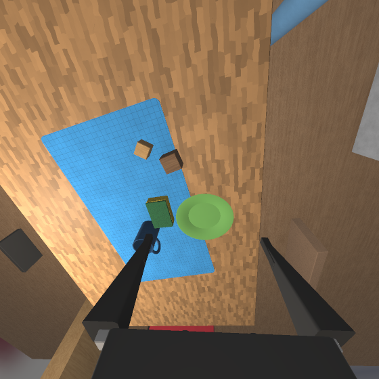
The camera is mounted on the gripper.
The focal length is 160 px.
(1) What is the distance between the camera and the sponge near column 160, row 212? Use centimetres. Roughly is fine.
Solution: 51 cm.
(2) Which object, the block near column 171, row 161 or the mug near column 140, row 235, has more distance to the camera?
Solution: The mug.
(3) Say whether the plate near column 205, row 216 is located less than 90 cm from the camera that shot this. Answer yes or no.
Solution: Yes.
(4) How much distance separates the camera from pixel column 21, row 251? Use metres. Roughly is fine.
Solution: 1.86 m.
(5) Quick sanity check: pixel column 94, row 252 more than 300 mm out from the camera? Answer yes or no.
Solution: Yes.
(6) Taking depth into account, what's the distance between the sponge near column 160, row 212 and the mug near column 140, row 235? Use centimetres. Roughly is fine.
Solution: 9 cm.
